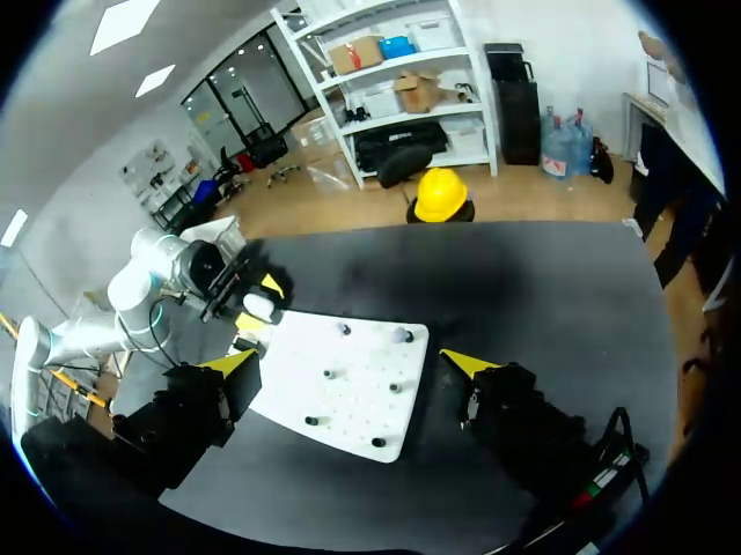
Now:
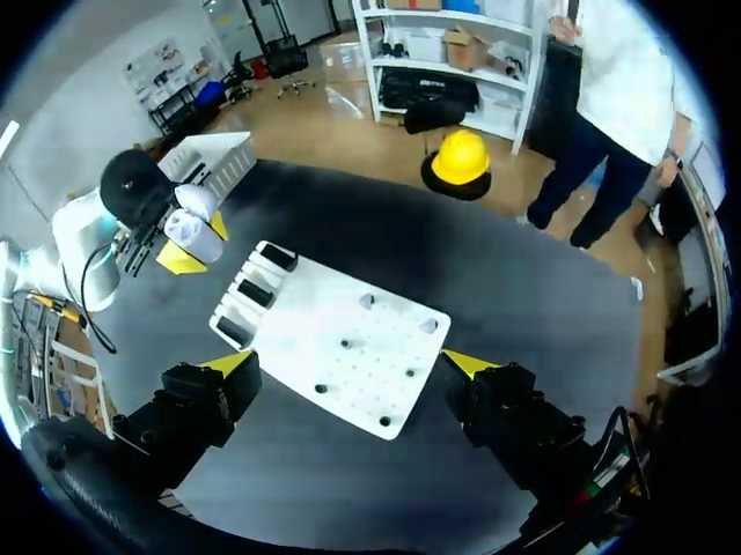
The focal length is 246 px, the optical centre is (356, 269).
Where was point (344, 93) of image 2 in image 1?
[325, 169]
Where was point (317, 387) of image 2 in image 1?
[307, 420]
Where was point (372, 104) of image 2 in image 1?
[353, 173]
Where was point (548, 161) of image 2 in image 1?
[530, 169]
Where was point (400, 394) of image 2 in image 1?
[390, 413]
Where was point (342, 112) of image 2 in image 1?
[327, 188]
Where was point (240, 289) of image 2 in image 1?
[236, 347]
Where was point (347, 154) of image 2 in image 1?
[341, 226]
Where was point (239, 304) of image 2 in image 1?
hidden
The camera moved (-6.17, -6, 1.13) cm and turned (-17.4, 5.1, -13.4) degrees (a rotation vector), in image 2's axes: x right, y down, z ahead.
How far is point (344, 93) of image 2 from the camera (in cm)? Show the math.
Same point in image 1: (325, 169)
Lens distortion: too large to triangulate
Depth by eye ≈ 164.0 cm
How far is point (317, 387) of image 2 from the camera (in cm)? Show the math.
Same point in image 1: (307, 420)
Lens distortion: too large to triangulate
Depth by eye ≈ 25.0 cm
